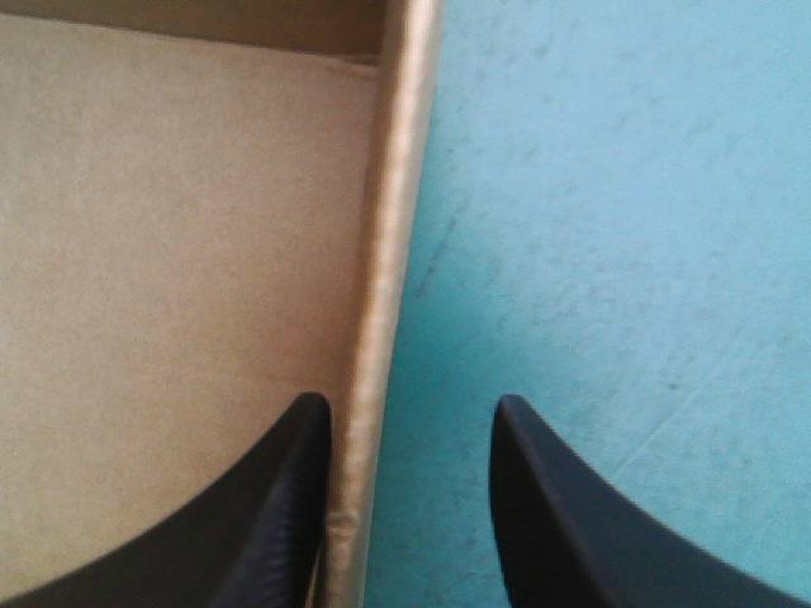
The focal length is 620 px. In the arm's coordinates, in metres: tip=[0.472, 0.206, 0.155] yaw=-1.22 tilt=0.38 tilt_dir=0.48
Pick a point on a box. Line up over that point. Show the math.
Box: pixel (209, 158)
Spot straight below the gripper: (418, 388)
Offset right in the image ≈ -0.060 m
Offset up in the image ≈ 0.064 m
Image right, in the arm's axes = (cos(yaw), sin(yaw)) = (cos(-1.22), sin(-1.22)) = (0.344, -0.939)
Image up, in the arm's axes = (-sin(yaw), cos(yaw)) = (0.939, 0.344)
Move = offset right · image right + offset up · image up = -0.060 · (0.344, -0.939) + 0.064 · (0.939, 0.344) = (0.039, 0.078) m
Goal = tip + move = (0.472, 0.206) + (0.039, 0.078) = (0.511, 0.284) m
Length of the move = √(0.039² + 0.078²) = 0.087 m
Lined up to begin with (within 0.02 m)? 0.087 ≥ 0.02, so no
